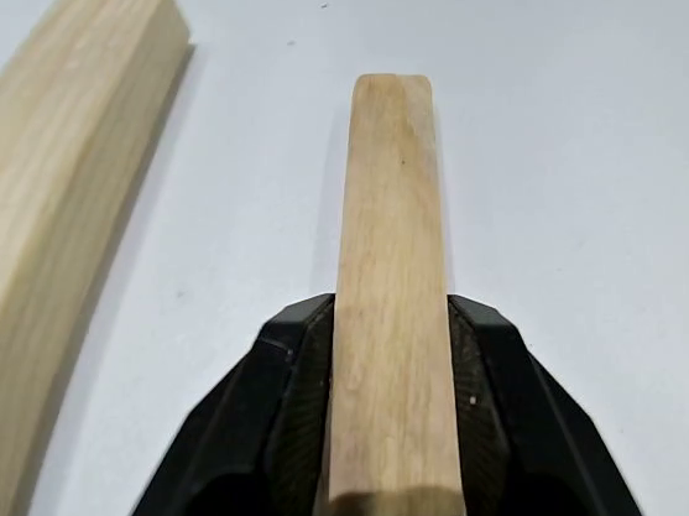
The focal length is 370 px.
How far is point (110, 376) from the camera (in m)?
0.100
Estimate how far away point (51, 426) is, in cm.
9.3
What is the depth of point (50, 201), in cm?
9.7
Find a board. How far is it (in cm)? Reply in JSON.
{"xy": [393, 447], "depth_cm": 7.6}
